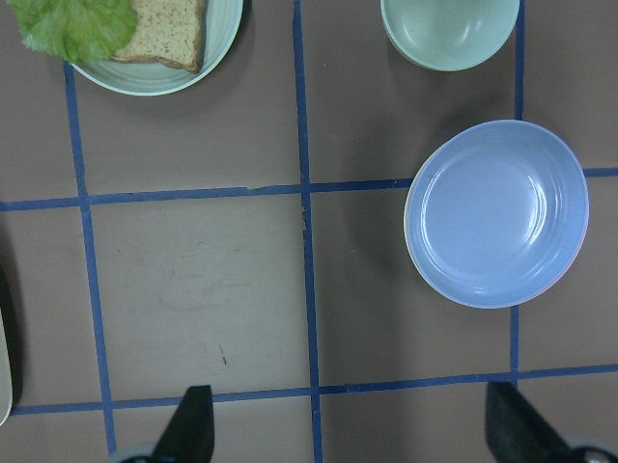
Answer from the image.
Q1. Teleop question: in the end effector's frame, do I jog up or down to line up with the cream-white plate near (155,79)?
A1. up

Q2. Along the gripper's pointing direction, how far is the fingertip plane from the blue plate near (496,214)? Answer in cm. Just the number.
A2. 36.0

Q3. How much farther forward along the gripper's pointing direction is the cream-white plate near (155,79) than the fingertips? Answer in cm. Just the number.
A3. 33.1

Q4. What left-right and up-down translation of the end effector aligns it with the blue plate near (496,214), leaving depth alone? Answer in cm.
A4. right by 19.6, up by 3.9

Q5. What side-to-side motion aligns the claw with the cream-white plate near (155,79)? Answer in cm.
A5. left by 17.9

